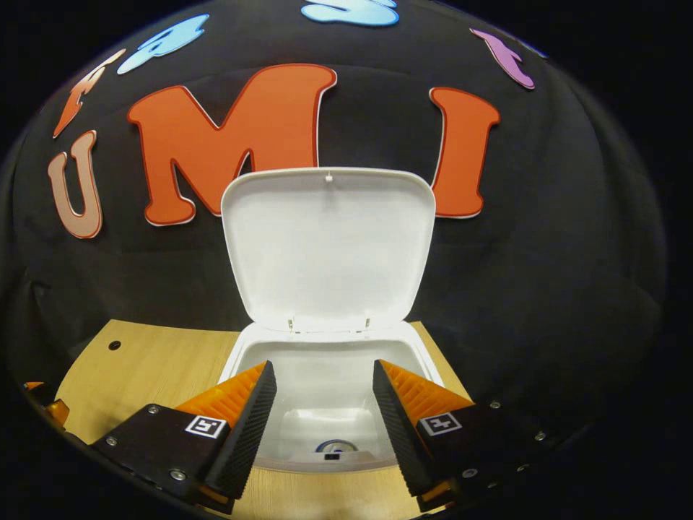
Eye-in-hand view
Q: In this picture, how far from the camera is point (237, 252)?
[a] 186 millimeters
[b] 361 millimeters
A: a
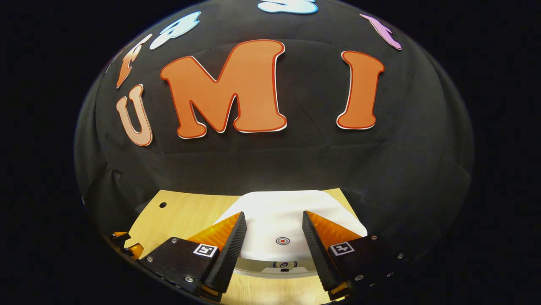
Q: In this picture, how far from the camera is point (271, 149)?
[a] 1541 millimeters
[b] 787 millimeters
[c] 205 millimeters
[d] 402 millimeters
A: d
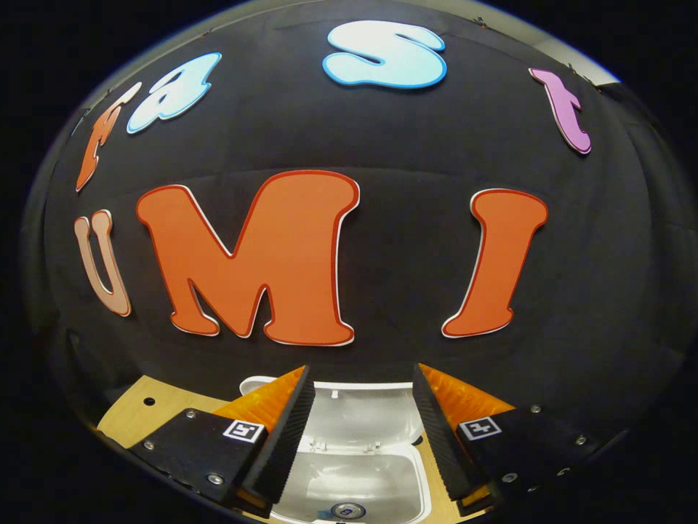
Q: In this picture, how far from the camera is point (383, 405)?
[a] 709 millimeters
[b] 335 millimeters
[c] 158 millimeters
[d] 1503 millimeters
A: c
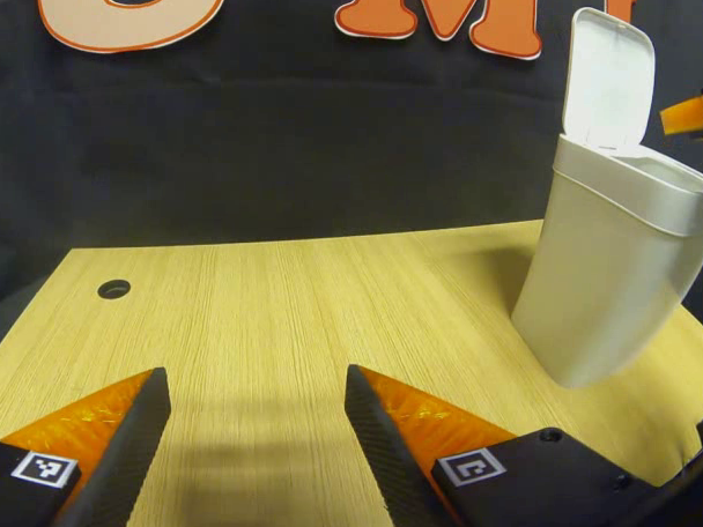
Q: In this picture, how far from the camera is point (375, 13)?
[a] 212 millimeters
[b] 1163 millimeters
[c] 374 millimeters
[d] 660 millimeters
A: c
